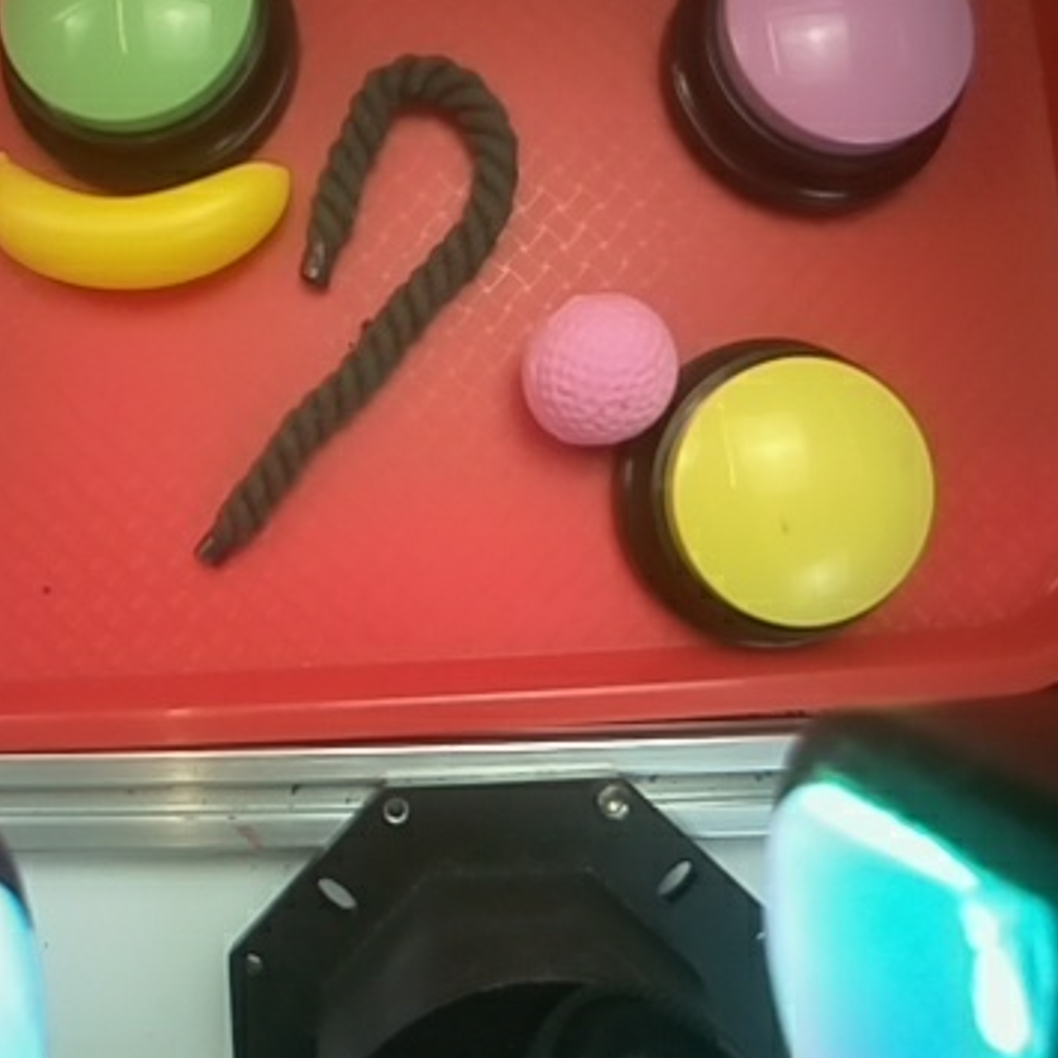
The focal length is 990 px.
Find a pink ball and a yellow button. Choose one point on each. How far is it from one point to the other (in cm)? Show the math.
Pink ball: pixel (597, 365), depth ~ 25.4 cm
Yellow button: pixel (800, 487), depth ~ 25.3 cm
Gap across the image ~ 6.1 cm
Depth gap = 25.4 - 25.3 = 0.1 cm
Straight-line distance = sqrt(gap across the image**2 + depth gap**2) = sqrt(6.1**2 + 0.1**2) = 6.1 cm
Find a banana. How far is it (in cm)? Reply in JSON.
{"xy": [129, 227], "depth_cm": 26.2}
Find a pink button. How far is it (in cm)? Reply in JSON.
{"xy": [841, 25], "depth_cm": 25.3}
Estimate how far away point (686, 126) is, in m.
0.279
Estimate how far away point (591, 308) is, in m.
0.260
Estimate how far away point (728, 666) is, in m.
0.280
